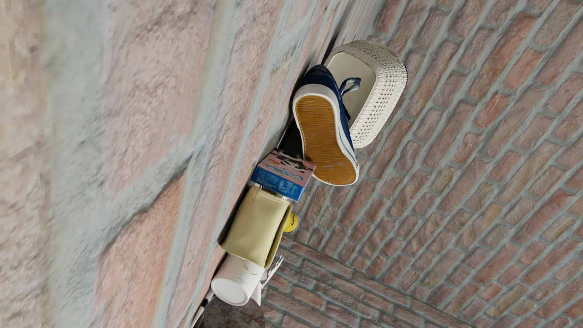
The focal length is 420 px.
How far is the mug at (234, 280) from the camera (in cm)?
83.2
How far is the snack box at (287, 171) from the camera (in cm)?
75.0
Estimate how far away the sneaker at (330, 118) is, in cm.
81.5
